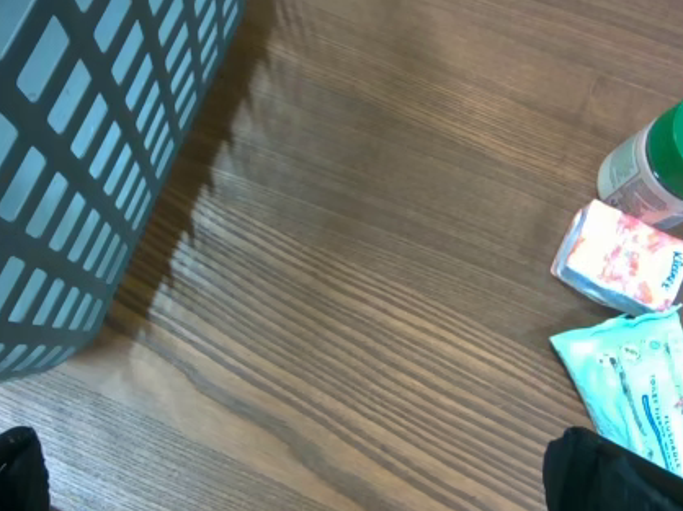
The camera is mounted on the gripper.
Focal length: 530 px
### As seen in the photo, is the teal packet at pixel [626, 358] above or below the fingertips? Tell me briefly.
In the photo, the teal packet at pixel [626, 358] is above the fingertips.

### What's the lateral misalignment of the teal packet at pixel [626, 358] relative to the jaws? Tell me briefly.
Maybe 202 mm right.

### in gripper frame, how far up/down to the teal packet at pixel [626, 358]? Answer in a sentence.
The gripper should go 122 mm down.

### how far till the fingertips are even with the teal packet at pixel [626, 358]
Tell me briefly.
About 200 mm along the axis.

